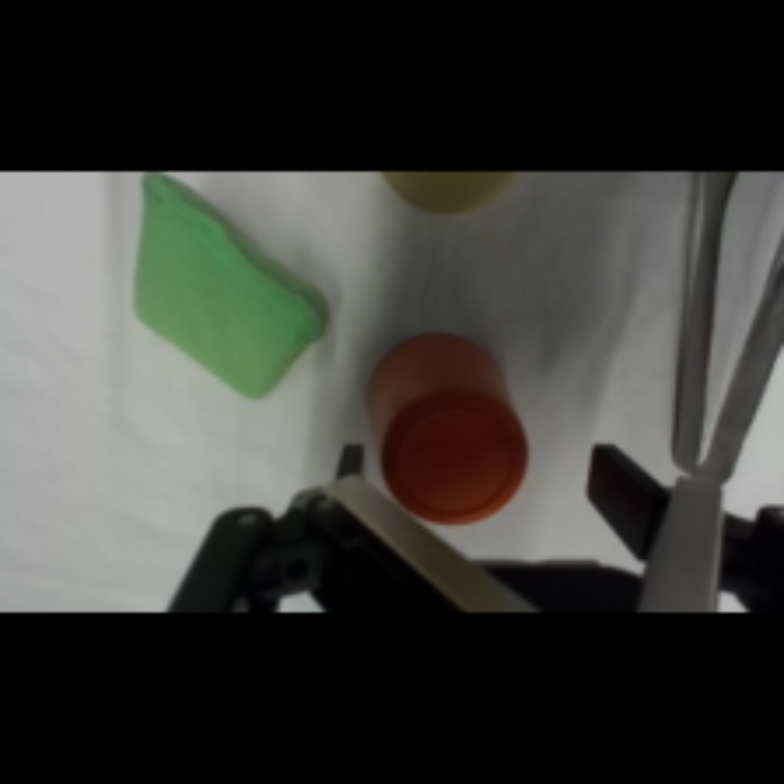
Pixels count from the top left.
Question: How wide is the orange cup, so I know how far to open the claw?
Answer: About 2.1 inches

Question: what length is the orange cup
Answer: About 3.6 inches

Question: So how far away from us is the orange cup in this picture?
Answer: About 6.6 inches

